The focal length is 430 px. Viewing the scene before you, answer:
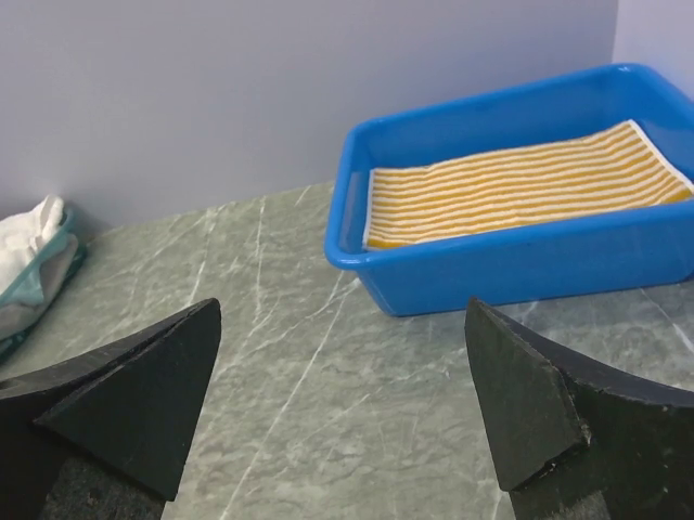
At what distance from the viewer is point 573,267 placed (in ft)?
1.359

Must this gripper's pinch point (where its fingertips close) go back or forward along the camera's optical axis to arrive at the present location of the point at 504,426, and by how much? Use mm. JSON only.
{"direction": "back", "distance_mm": 41}

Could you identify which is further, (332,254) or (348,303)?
(348,303)

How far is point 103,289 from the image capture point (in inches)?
29.05

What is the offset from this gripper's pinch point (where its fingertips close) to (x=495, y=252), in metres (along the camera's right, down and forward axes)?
(0.136, -0.023, 0.250)

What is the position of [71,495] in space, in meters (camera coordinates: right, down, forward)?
(-0.050, 0.042, 0.075)

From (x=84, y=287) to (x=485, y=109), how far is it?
0.738 meters

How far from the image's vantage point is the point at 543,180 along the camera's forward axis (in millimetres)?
525

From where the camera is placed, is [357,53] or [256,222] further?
[256,222]

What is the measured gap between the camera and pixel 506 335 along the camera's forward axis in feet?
0.352

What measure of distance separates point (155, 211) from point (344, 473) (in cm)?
68.5

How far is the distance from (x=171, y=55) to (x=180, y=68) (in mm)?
21

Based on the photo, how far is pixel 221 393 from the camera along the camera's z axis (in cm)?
50.0

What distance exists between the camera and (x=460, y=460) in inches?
14.72

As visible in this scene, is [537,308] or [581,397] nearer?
[581,397]

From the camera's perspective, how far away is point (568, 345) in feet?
1.387

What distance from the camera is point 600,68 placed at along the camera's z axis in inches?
21.65

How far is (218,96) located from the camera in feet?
2.272

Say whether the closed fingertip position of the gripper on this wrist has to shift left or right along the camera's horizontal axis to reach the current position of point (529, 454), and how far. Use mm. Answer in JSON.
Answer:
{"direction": "right", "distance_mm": 44}

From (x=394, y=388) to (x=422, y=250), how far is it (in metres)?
0.152

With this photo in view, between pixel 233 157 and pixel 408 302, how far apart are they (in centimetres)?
46.7

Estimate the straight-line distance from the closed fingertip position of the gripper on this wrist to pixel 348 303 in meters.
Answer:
0.401

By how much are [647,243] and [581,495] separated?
15.24 inches

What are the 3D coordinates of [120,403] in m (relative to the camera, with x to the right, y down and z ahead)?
(-0.049, 0.030, 0.087)

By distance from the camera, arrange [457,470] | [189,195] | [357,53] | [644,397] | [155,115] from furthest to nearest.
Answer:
[189,195], [155,115], [357,53], [457,470], [644,397]

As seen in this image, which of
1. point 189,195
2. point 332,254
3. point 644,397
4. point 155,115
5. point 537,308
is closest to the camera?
point 644,397

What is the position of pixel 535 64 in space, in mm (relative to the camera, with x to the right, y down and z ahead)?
(267, -288, 627)
